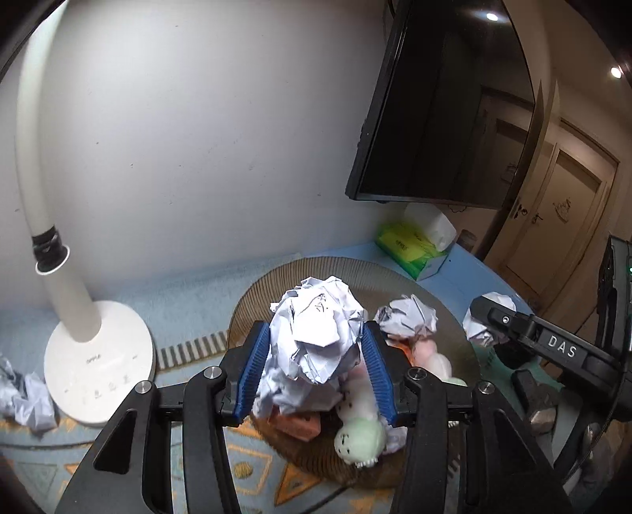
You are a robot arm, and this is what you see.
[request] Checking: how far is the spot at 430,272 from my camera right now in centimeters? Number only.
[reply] 48.1
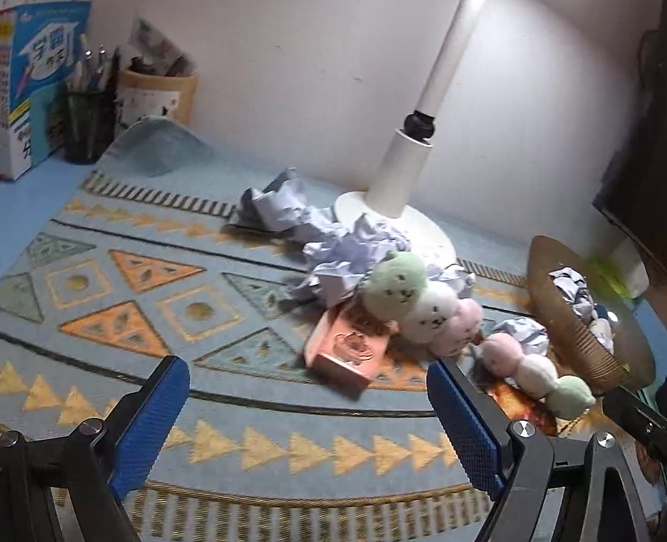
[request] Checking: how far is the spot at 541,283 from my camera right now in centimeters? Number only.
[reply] 31.5
